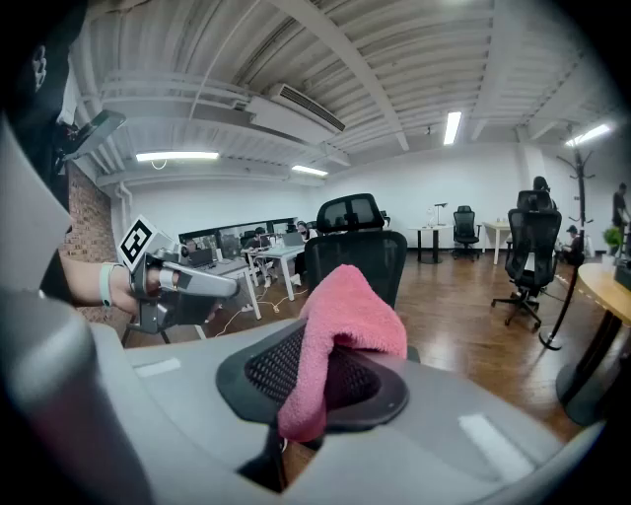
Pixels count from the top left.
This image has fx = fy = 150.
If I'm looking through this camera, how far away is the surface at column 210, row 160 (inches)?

Depth: 95.9in.

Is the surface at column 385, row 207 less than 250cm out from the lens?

no

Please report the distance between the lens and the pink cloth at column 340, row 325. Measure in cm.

8.4cm from the camera.

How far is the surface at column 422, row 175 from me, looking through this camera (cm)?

Approximately 293.0cm.

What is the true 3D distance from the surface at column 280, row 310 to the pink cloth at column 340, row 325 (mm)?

Roughly 2069mm.

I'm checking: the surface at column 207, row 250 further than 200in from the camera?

no

